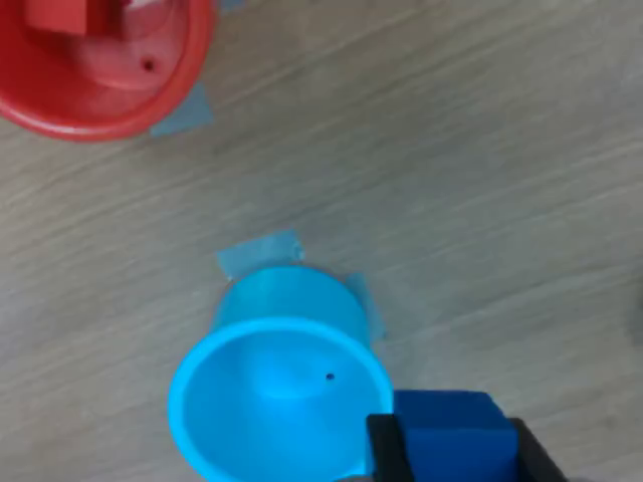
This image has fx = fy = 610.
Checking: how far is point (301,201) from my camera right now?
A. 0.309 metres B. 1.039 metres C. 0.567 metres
A
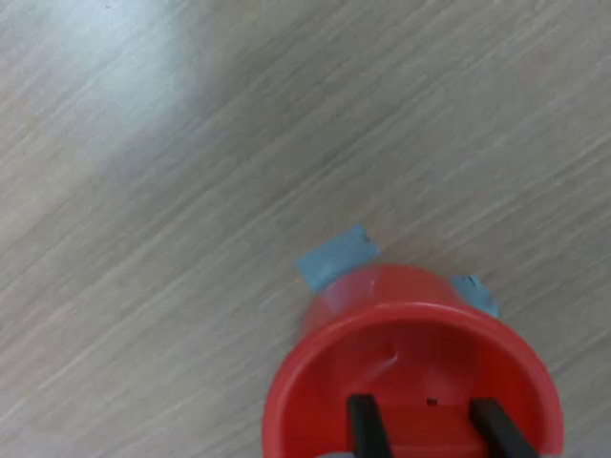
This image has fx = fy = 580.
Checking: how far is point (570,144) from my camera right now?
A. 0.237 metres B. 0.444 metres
A
